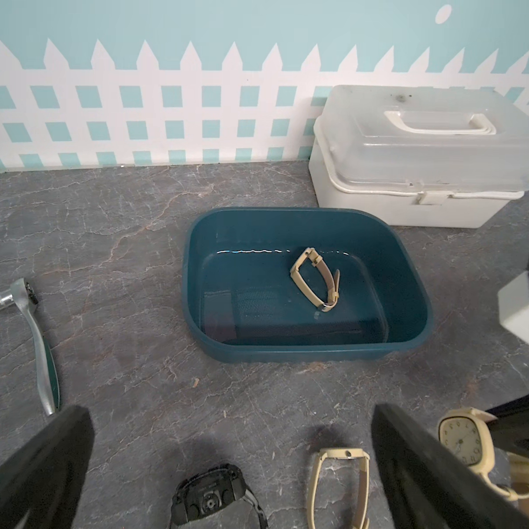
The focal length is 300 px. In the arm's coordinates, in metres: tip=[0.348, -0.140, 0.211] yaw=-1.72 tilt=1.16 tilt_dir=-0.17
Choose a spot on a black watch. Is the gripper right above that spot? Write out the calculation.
Black watch: at (208, 495)
Spot straight below the gripper: (215, 476)
Gap right in the image ≈ -0.005 m
Gap up in the image ≈ -0.011 m
Image right, in the arm's axes = (cos(yaw), sin(yaw)) = (cos(-1.72), sin(-1.72)) = (-0.149, -0.989)
Image up, in the arm's axes = (-sin(yaw), cos(yaw)) = (0.989, -0.149)
Move = gap right × image right + gap up × image up = -0.005 × (-0.149, -0.989) + (-0.011) × (0.989, -0.149) = (-0.010, 0.007) m
Goal = tip + move = (0.348, -0.140) + (-0.010, 0.007) = (0.338, -0.133) m
Length of the move = √((-0.010)² + 0.007²) = 0.012 m
Lined up (within 0.02 m)? 0.012 < 0.02, so yes
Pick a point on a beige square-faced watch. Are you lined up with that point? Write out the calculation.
Beige square-faced watch: at (459, 435)
Spot straight below the gripper: (215, 476)
Gap right in the image ≈ 0.169 m
Gap up in the image ≈ 0.019 m
Image right, in the arm's axes = (cos(yaw), sin(yaw)) = (cos(-1.72), sin(-1.72)) = (-0.149, -0.989)
Image up, in the arm's axes = (-sin(yaw), cos(yaw)) = (0.989, -0.149)
Move = gap right × image right + gap up × image up = 0.169 × (-0.149, -0.989) + 0.019 × (0.989, -0.149) = (-0.006, -0.170) m
Goal = tip + move = (0.348, -0.140) + (-0.006, -0.170) = (0.342, -0.310) m
Length of the move = √((-0.006)² + (-0.170)²) = 0.170 m
Lined up (within 0.02 m)? 0.170 ≥ 0.02, so no
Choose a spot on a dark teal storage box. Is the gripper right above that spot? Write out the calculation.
Dark teal storage box: at (258, 355)
Spot straight below the gripper: (215, 476)
Gap right in the image ≈ 0.037 m
Gap up in the image ≈ 0.083 m
Image right, in the arm's axes = (cos(yaw), sin(yaw)) = (cos(-1.72), sin(-1.72)) = (-0.149, -0.989)
Image up, in the arm's axes = (-sin(yaw), cos(yaw)) = (0.989, -0.149)
Move = gap right × image right + gap up × image up = 0.037 × (-0.149, -0.989) + 0.083 × (0.989, -0.149) = (0.077, -0.049) m
Goal = tip + move = (0.348, -0.140) + (0.077, -0.049) = (0.425, -0.189) m
Length of the move = √(0.077² + (-0.049)²) = 0.091 m
Lined up (within 0.02 m)? 0.091 ≥ 0.02, so no
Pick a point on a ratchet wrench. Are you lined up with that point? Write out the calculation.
Ratchet wrench: at (43, 360)
Spot straight below the gripper: (215, 476)
Gap right in the image ≈ -0.168 m
Gap up in the image ≈ 0.086 m
Image right, in the arm's axes = (cos(yaw), sin(yaw)) = (cos(-1.72), sin(-1.72)) = (-0.149, -0.989)
Image up, in the arm's axes = (-sin(yaw), cos(yaw)) = (0.989, -0.149)
Move = gap right × image right + gap up × image up = -0.168 × (-0.149, -0.989) + 0.086 × (0.989, -0.149) = (0.110, 0.153) m
Goal = tip + move = (0.348, -0.140) + (0.110, 0.153) = (0.458, 0.013) m
Length of the move = √(0.110² + 0.153²) = 0.188 m
Lined up (within 0.02 m)? 0.188 ≥ 0.02, so no
